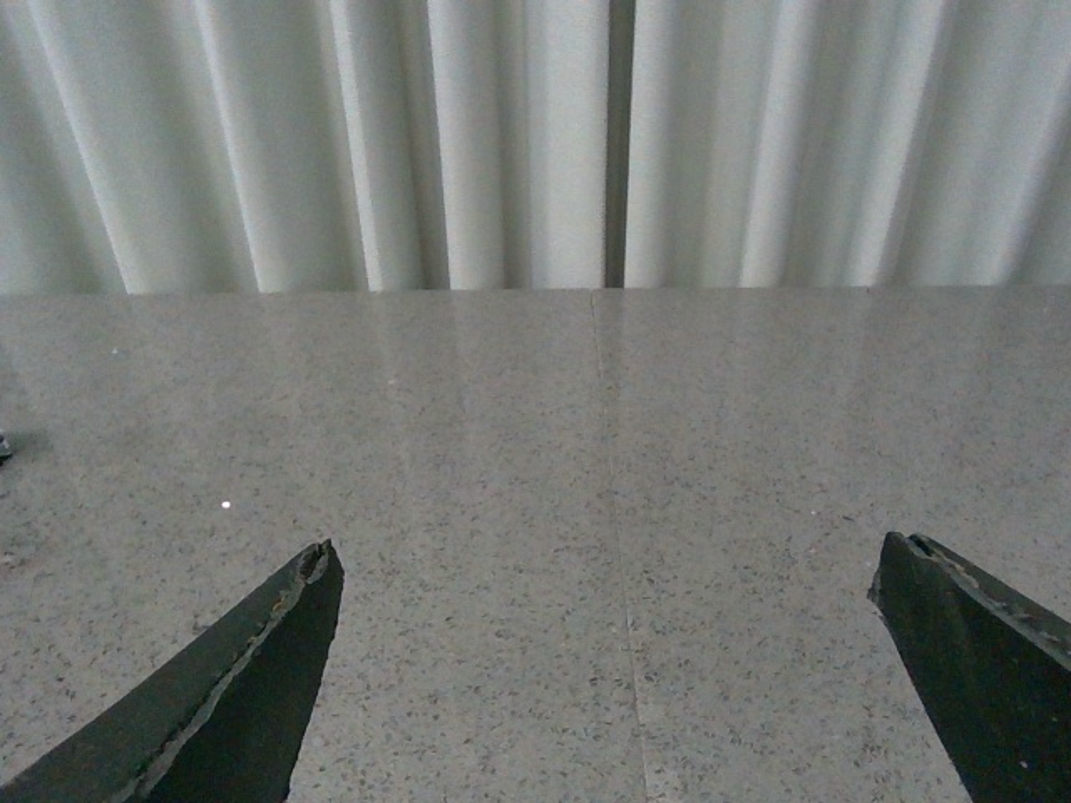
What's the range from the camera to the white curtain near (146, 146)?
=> 644 mm
